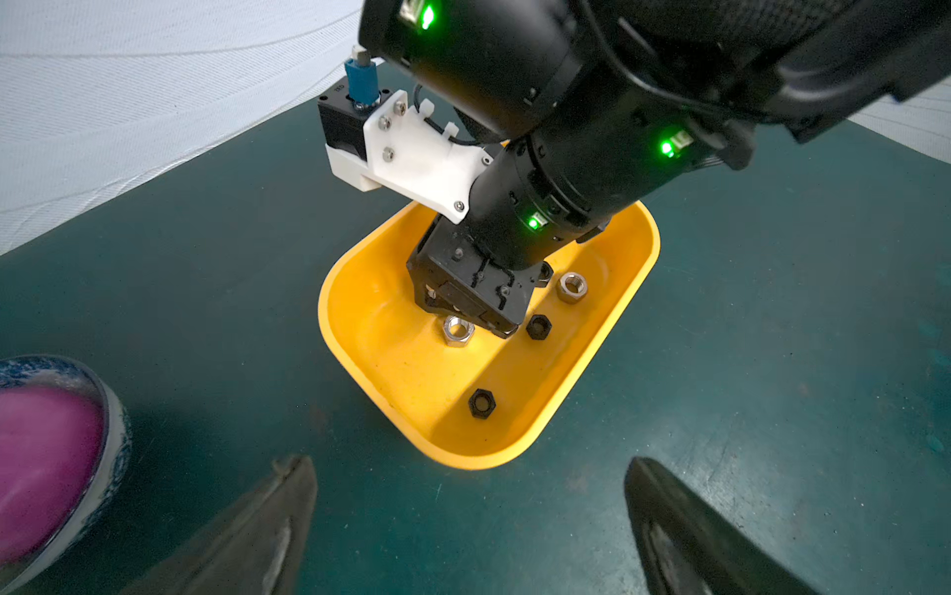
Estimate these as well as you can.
The silver nut at (457, 330) is located 18 cm from the end effector's fingertips.
